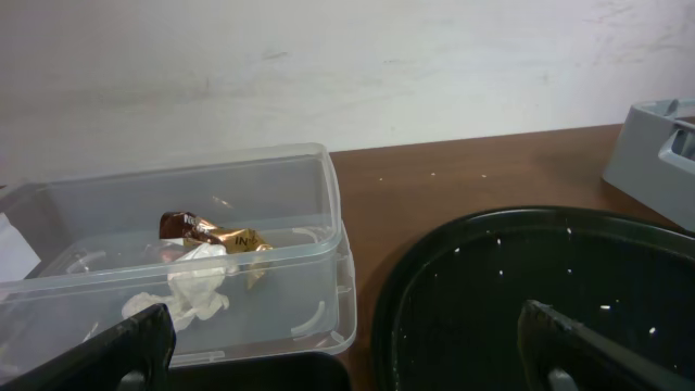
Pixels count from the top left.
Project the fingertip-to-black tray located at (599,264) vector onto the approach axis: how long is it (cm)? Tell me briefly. 20.8 centimetres in the pointing direction.
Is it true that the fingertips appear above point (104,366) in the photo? Yes.
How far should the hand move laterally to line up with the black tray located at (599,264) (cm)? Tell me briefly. 24.7 centimetres right, more or less.
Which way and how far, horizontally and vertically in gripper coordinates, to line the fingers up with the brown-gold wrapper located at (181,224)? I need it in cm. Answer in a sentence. You'd move 18.4 centimetres left and 12.6 centimetres down.
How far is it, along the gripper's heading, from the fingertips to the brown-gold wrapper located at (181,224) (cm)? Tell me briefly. 26.3 centimetres more.
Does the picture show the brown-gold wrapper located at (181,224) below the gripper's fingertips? No.
